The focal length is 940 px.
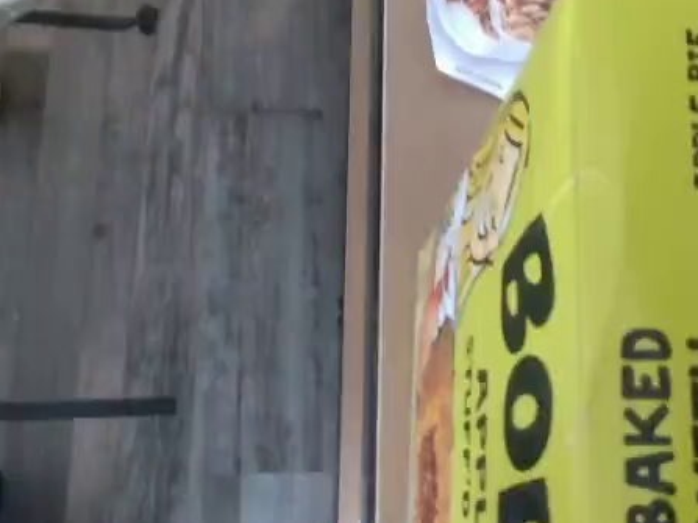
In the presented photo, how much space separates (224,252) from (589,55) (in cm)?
93.1

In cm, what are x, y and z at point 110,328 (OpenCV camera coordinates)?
(-25.5, 7.2, 102.8)

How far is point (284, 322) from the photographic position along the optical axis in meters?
1.037

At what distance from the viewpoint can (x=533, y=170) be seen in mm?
159

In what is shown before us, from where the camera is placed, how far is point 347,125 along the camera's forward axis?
112.4 centimetres

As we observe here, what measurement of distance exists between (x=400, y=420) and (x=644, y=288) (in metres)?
0.156

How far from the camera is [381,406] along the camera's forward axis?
0.935 ft

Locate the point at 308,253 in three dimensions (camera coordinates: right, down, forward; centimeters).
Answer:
(-4.6, -0.9, 106.5)

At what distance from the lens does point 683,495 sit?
12.5 cm

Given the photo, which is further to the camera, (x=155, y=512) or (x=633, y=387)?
(x=155, y=512)

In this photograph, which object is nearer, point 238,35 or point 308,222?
point 308,222

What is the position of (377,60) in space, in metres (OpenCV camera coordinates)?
(0.010, -0.071, 0.336)

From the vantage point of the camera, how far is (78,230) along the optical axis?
1064 millimetres

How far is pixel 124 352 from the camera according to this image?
1020 millimetres

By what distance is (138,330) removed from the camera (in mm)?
1029

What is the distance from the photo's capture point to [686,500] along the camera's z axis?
0.125m

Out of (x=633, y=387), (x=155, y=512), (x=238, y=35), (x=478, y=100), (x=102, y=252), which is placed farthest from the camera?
(x=238, y=35)

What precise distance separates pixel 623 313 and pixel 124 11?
43.85 inches

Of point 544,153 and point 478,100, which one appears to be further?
point 478,100

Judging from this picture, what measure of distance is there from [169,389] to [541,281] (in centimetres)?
89.6

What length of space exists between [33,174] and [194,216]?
183mm

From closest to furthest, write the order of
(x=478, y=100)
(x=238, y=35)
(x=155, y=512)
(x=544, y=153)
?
1. (x=544, y=153)
2. (x=478, y=100)
3. (x=155, y=512)
4. (x=238, y=35)

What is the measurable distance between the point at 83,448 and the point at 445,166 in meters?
0.775
